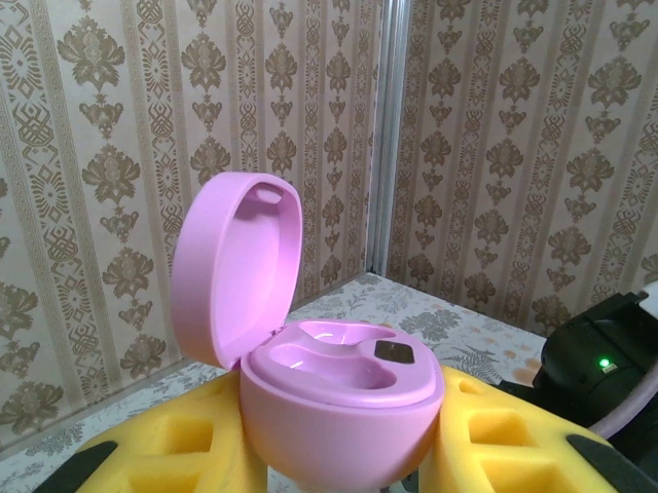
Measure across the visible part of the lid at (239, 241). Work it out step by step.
Actual size ≈ 3.6 cm
Endpoints: (217, 365), (252, 174)
Size in the image = sqrt((252 - 217)^2 + (365 - 174)^2) = 194 px
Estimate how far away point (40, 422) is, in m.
0.507
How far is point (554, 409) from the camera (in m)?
0.251
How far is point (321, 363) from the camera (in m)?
0.081
